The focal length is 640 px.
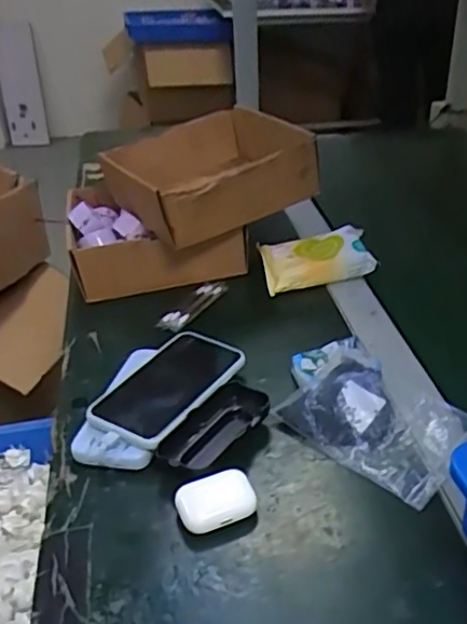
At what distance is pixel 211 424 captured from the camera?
1.861 feet

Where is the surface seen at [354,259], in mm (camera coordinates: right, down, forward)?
(147, -63, 777)

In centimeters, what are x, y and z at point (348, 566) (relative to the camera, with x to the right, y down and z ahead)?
(8.2, 18.1, 43.8)

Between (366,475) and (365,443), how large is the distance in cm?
3.8

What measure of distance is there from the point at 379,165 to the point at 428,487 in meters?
1.080

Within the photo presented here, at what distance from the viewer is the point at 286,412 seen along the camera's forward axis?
56.8 centimetres

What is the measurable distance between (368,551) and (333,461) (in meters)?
0.090

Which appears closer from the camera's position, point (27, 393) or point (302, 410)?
point (302, 410)

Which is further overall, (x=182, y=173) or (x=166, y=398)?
(x=182, y=173)

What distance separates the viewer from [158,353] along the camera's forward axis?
0.639 m

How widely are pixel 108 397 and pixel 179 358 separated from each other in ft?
0.283

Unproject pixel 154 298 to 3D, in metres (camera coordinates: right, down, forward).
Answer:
(-0.094, -0.015, 0.784)

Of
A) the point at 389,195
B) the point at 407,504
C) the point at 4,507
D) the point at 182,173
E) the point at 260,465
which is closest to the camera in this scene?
the point at 407,504

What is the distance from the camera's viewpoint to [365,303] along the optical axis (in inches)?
28.82

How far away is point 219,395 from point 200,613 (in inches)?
8.21

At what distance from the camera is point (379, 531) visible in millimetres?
462

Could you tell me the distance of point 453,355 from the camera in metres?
1.446

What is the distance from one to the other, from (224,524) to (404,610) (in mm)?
144

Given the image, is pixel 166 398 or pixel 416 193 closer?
pixel 166 398

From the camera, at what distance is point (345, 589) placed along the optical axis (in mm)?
420

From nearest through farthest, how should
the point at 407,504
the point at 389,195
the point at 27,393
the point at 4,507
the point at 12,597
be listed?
the point at 407,504, the point at 12,597, the point at 4,507, the point at 27,393, the point at 389,195

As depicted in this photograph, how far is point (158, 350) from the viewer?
25.42 inches

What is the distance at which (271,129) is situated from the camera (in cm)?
94.7
